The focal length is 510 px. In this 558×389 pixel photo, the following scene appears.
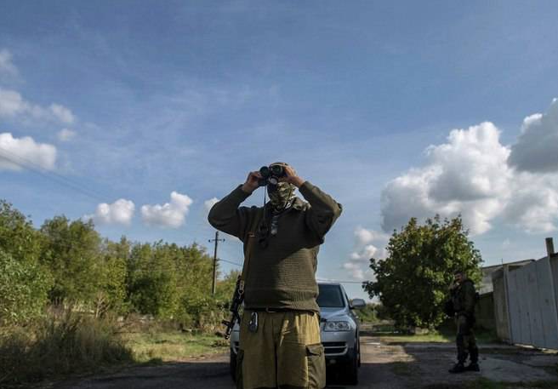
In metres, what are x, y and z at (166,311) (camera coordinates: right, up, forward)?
(-8.08, -8.36, 36.72)

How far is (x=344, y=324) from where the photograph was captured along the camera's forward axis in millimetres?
7524

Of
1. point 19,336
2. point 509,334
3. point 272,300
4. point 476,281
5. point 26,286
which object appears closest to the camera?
point 272,300

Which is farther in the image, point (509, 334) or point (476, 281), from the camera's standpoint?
point (476, 281)

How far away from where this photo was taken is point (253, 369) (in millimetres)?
3091

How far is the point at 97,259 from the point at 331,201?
37.8 metres

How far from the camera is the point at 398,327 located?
95.6ft

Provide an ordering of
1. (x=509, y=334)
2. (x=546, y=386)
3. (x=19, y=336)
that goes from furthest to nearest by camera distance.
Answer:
1. (x=509, y=334)
2. (x=19, y=336)
3. (x=546, y=386)

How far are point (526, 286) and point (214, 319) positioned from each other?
17.9 m

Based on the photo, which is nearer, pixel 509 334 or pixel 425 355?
pixel 425 355

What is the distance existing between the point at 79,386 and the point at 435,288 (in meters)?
21.7

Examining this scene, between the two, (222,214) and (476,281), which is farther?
(476,281)

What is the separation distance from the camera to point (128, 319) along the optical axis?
647 inches

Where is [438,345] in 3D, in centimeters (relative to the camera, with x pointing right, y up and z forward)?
(527, -498, 1692)

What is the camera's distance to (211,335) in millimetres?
24843

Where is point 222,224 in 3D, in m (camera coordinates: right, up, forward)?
(-0.39, -0.21, 3.54)

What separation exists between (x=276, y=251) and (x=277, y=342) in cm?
56

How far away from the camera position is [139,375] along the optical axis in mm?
8634

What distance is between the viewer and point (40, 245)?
3468 cm

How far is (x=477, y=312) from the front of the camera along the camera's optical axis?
2638 cm

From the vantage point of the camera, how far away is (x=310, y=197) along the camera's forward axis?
10.7ft

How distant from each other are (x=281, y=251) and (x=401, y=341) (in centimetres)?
1834

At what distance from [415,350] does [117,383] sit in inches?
361
